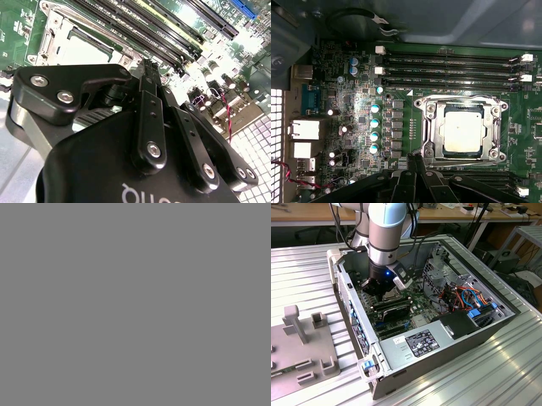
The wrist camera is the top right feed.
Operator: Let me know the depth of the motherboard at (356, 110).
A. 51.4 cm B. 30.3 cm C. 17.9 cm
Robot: C.
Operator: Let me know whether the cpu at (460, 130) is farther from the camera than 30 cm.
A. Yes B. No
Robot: B.
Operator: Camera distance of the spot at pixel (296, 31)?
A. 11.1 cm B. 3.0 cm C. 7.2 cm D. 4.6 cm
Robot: A.
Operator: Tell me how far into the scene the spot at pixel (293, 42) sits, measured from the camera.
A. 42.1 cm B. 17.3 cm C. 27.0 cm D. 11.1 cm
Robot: D.
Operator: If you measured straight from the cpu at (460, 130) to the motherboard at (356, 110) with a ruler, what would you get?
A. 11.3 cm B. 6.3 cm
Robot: A.
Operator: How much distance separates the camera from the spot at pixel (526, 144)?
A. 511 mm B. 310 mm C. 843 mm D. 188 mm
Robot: D.
